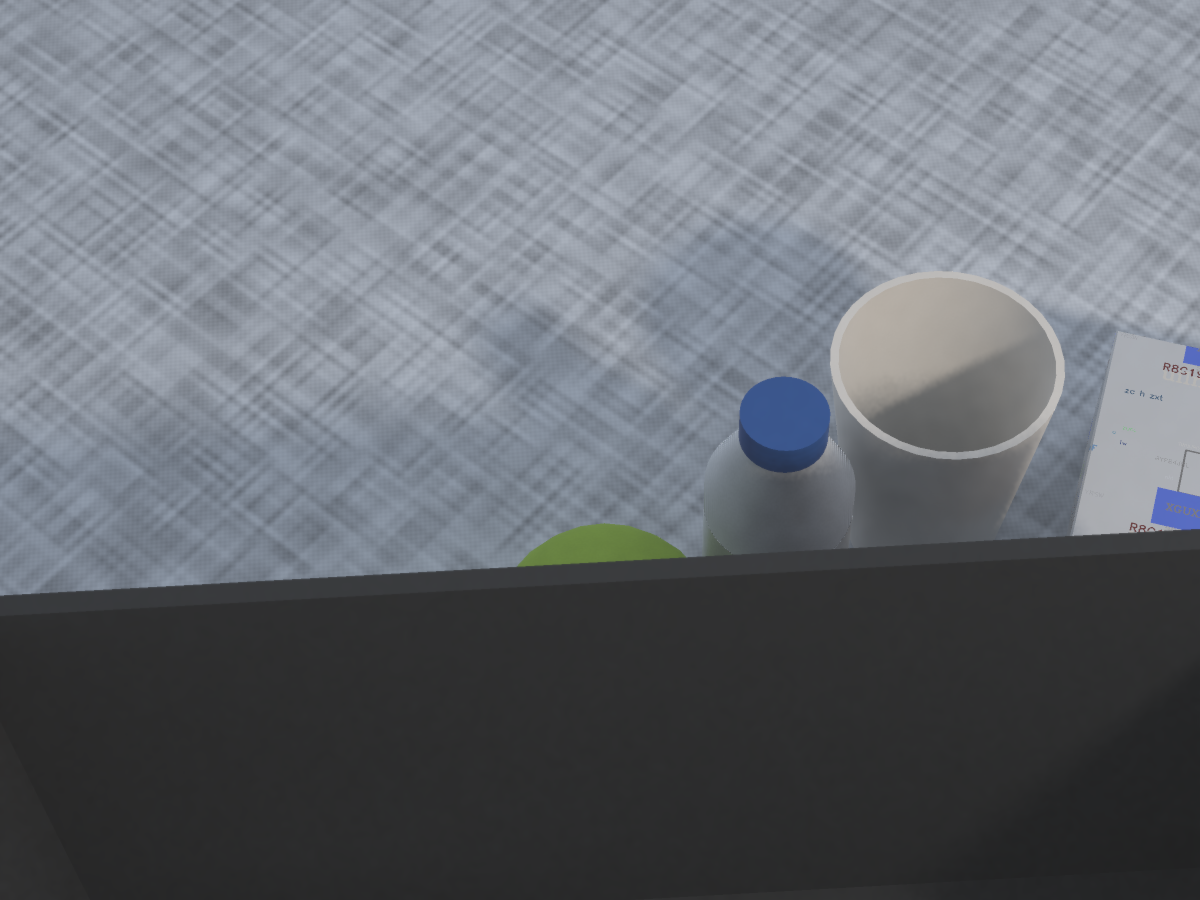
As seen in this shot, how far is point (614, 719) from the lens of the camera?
0.712 m

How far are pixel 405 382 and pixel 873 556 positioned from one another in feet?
1.148

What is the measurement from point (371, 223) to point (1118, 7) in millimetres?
354

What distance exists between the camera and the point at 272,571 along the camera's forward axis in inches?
35.73

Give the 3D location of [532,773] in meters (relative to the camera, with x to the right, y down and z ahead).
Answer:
(-0.021, 0.102, 0.739)

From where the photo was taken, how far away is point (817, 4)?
3.514 ft

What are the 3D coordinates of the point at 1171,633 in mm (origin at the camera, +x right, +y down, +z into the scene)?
(167, 54, 685)

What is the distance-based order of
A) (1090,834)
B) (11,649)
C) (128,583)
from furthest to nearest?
(128,583) > (1090,834) > (11,649)

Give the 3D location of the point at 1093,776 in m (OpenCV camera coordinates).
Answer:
(0.160, 0.106, 0.762)

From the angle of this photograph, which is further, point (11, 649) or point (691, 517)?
point (691, 517)

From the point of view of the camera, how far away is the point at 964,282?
2.782ft

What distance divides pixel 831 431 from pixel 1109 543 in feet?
0.970

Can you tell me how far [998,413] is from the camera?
0.882 metres

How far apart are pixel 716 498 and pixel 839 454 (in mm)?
45

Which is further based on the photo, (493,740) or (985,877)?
(985,877)

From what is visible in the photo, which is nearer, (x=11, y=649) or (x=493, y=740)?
(x=11, y=649)

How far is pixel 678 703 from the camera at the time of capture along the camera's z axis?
0.706 meters

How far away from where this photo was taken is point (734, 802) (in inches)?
30.08

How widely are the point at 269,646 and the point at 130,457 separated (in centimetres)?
29.5

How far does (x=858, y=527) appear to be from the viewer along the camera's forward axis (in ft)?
2.903

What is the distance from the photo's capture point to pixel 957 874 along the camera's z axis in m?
0.821

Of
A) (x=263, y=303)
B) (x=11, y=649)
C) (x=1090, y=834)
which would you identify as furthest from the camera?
(x=263, y=303)

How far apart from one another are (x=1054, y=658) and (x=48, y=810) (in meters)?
0.317
